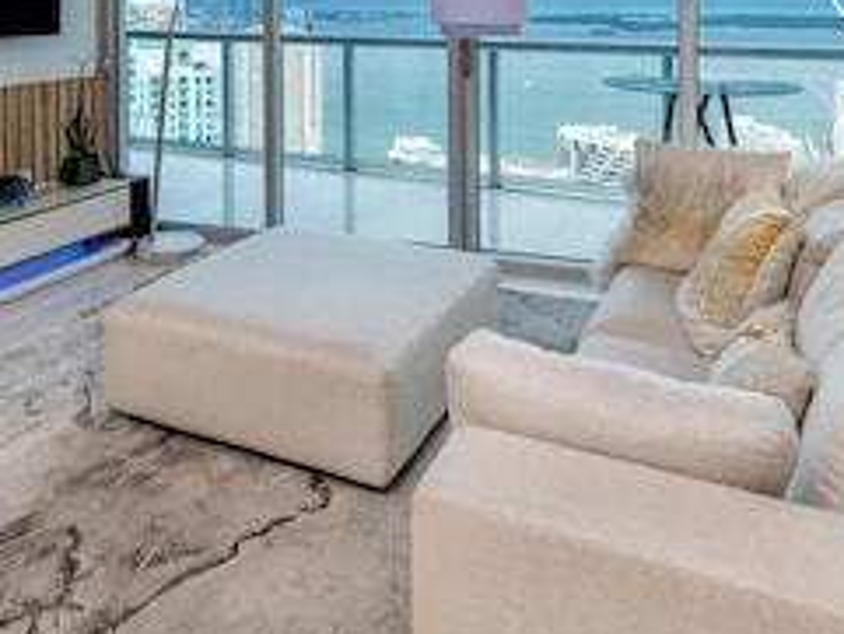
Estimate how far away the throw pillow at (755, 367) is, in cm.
209.0
